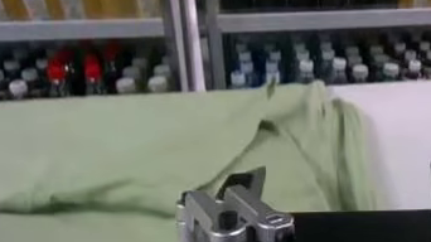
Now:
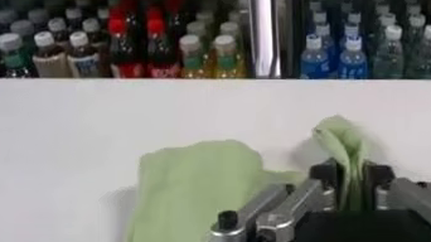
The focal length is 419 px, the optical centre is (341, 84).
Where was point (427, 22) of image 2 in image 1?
[336, 55]
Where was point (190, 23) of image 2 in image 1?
[126, 67]
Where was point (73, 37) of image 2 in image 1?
[12, 85]
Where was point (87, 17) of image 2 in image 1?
[25, 67]
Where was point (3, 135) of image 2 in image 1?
out of view
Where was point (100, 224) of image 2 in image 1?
[55, 175]
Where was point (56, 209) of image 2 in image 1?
[24, 170]
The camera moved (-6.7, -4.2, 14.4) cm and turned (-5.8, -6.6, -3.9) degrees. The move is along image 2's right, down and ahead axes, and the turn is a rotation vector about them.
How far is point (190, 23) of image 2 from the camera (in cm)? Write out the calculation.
Same point in image 1: (126, 67)
Lens distortion: small
Corrected for the turn = (126, 67) rotated by (5.8, 6.6, 3.9) degrees = (185, 14)
Shift in y = 14 - 23 = -9 px, too small to triangulate
Estimated depth ~ 91.3 cm
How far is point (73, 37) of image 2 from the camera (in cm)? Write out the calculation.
Same point in image 1: (12, 85)
Lens distortion: too large to triangulate
Estimated depth ~ 82.9 cm
